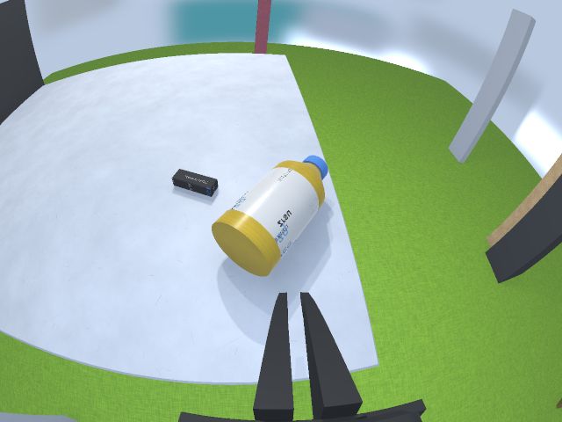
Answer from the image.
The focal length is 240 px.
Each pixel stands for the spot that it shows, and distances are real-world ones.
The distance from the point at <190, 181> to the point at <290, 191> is 12.5 cm.
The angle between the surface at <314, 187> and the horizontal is 44 deg.
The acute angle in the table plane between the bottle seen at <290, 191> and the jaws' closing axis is 56 deg.
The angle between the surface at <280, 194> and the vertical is 81 deg.
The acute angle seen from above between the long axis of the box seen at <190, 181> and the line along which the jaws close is 17 deg.
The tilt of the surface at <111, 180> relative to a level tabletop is 0 deg.
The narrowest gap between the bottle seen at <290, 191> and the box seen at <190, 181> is 5.1 cm.
